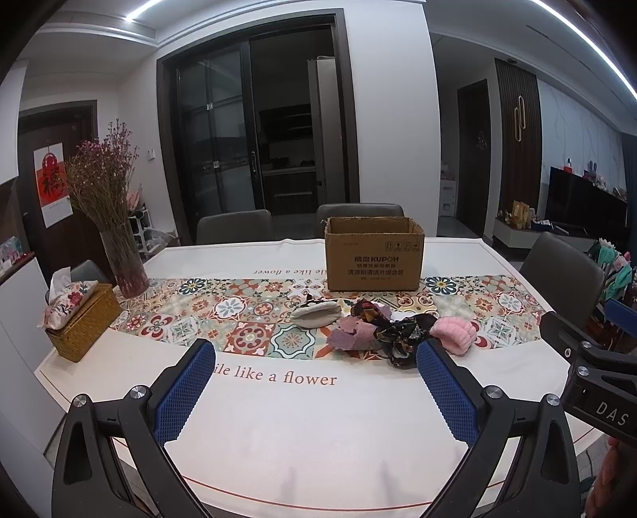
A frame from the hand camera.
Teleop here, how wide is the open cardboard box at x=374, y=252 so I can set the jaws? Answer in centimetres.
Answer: 23.3 centimetres.
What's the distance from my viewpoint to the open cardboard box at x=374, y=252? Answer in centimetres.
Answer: 55.5 centimetres.
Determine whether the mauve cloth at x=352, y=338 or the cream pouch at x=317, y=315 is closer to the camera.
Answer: The mauve cloth.
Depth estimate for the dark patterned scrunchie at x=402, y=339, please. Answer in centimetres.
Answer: 38.6 centimetres.
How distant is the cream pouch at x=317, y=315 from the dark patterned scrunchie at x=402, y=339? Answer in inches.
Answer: 7.6 inches.
